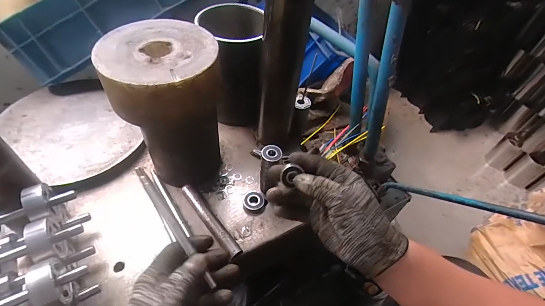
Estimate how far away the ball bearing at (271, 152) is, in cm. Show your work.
Endpoints: (260, 153), (282, 153)
Real size ≈ 3.3 cm
Size in the image = 282 - 260 = 22 px
Focal length ≈ 290 px
Depth = focal length × real size / size in the image = 290 × 3.3 / 22 = 43.5 cm
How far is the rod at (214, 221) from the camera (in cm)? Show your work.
Endpoints: (184, 185), (237, 255)
Real size ≈ 13.3 cm
Size in the image = √((237 - 184)² + (255 - 185)²) = 88 px
Depth = focal length × real size / size in the image = 290 × 13.3 / 88 = 43.8 cm
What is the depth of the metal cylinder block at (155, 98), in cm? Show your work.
Endpoints: (171, 18), (171, 185)
Real size ≈ 25.1 cm
Size in the image = 185 - 18 = 167 px
Depth = focal length × real size / size in the image = 290 × 25.1 / 167 = 43.6 cm
